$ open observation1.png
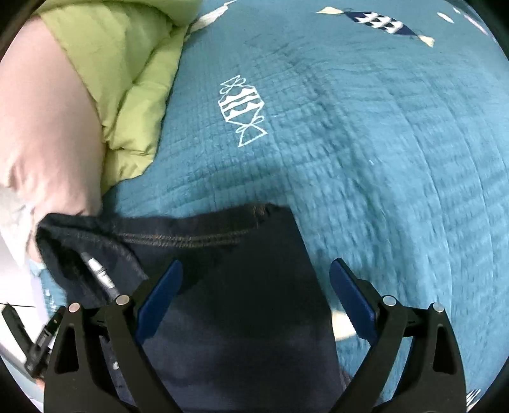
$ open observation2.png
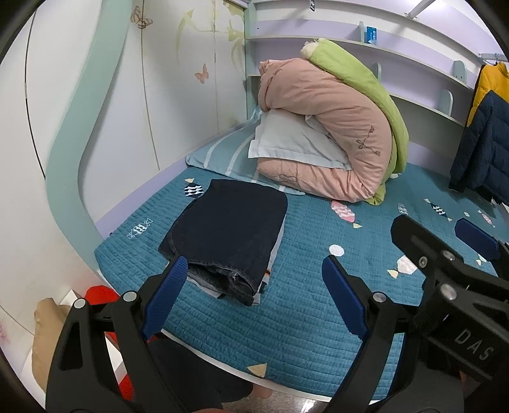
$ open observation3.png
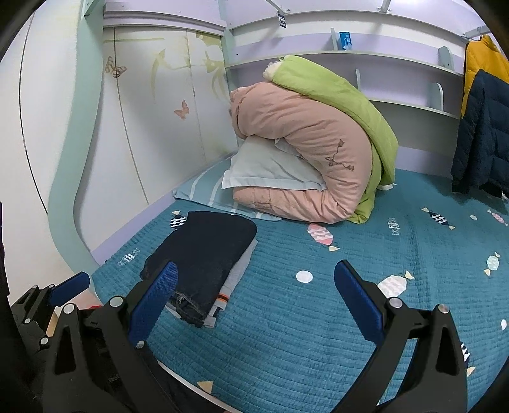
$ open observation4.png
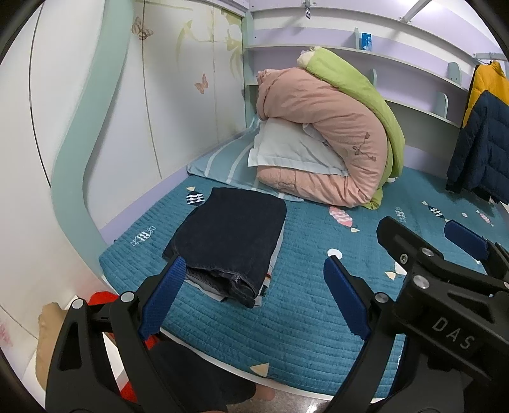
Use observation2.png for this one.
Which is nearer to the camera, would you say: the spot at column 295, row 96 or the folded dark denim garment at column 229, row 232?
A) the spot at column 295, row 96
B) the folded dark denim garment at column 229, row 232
B
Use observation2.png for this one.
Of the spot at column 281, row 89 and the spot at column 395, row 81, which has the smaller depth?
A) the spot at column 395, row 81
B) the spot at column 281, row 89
B
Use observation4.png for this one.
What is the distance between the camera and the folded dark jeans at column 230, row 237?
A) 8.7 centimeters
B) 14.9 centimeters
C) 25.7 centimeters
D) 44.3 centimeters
D
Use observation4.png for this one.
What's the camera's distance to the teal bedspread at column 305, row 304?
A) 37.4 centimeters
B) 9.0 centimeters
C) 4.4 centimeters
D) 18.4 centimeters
A
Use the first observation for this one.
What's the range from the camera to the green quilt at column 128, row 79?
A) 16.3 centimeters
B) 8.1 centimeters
A
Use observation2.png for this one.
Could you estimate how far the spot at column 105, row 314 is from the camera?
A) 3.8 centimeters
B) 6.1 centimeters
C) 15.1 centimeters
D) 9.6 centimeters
B
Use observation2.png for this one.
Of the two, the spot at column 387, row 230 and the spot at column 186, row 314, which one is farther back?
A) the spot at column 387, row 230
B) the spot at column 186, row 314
A
